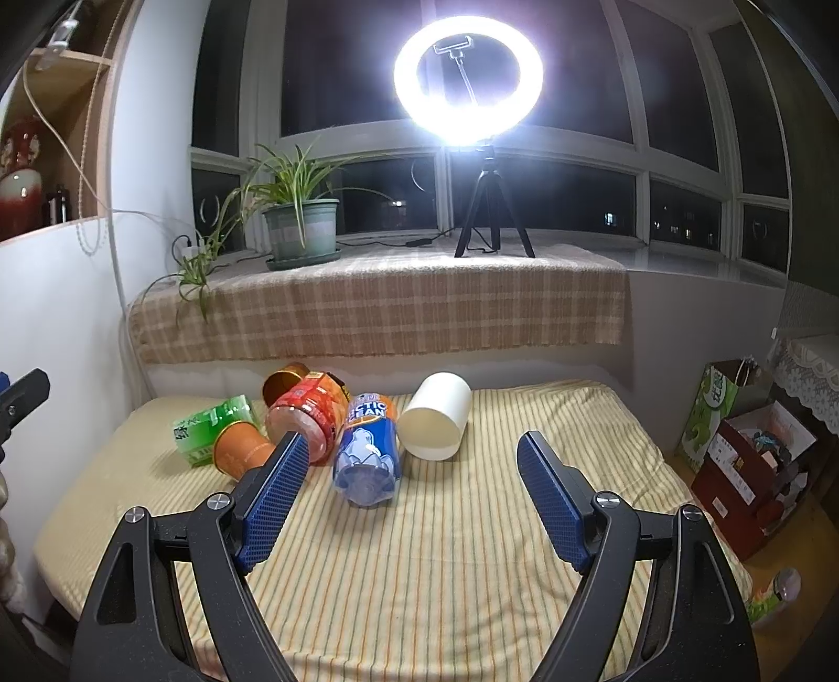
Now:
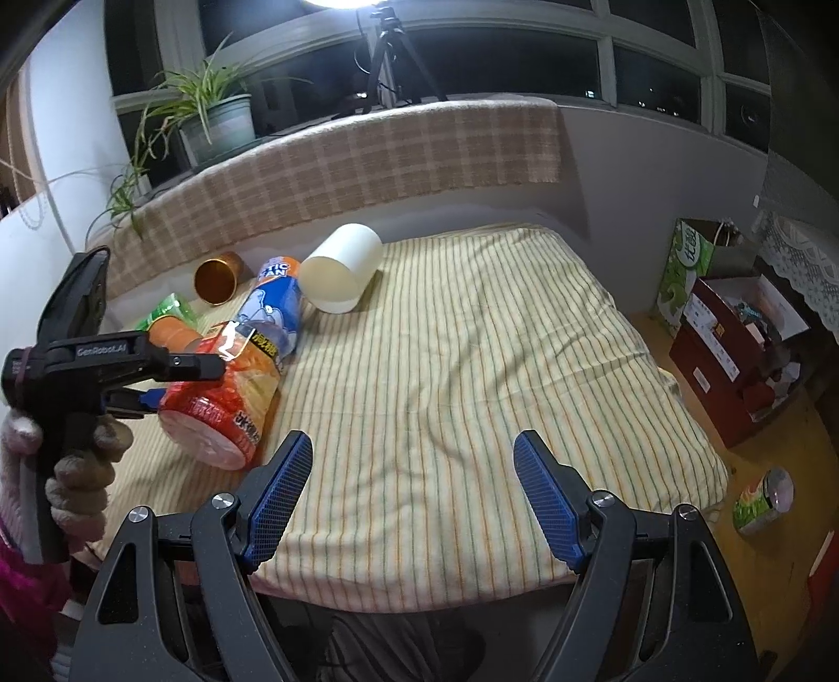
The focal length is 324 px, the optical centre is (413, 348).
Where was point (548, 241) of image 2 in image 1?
[608, 400]
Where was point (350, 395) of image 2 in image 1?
[459, 545]
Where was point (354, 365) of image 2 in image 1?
[458, 517]
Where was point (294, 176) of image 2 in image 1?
[388, 307]
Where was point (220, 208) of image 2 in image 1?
[301, 317]
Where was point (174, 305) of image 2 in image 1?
[245, 408]
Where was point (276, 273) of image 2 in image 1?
[376, 413]
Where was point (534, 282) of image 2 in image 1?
[604, 442]
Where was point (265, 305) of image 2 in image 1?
[376, 449]
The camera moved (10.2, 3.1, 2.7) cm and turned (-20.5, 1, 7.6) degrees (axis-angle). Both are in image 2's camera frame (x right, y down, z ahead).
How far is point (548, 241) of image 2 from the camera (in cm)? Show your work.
Match in image 1: (608, 400)
Lens distortion: too large to triangulate
Depth by eye ≈ 38.6 cm
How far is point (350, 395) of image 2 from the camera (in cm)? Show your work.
Match in image 1: (459, 545)
Lens distortion: too large to triangulate
Depth by eye ≈ 25.8 cm
